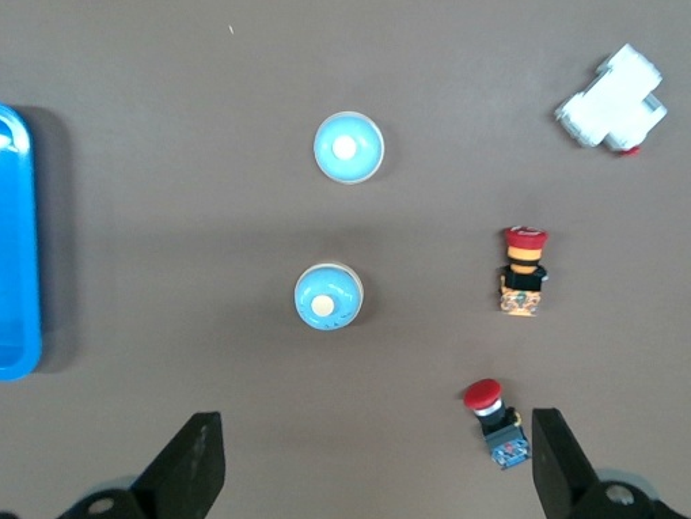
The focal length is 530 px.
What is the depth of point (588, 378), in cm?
50.8
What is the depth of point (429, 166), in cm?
48.8
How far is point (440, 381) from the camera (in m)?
0.515
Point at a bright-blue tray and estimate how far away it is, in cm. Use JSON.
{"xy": [6, 224], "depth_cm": 50.8}
